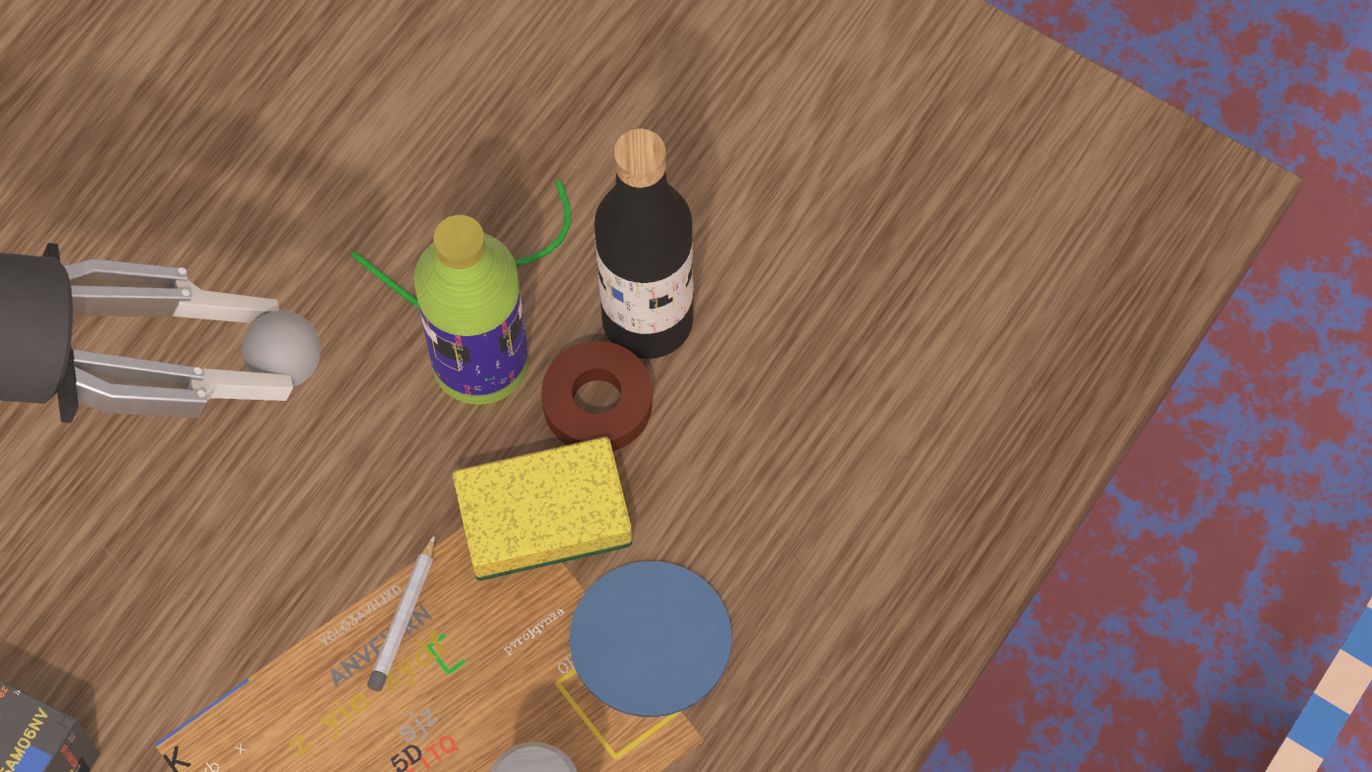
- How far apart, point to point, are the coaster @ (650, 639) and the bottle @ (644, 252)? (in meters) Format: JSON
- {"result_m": 0.25}
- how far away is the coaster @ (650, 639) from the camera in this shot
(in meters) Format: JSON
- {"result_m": 1.85}
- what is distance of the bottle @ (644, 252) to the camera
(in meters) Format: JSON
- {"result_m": 1.80}
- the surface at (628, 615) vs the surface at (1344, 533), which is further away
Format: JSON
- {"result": "surface at (1344, 533)"}
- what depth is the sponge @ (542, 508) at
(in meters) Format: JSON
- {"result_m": 1.86}
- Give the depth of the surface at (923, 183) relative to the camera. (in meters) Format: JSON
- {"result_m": 1.99}
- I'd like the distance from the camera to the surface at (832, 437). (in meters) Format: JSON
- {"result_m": 1.91}
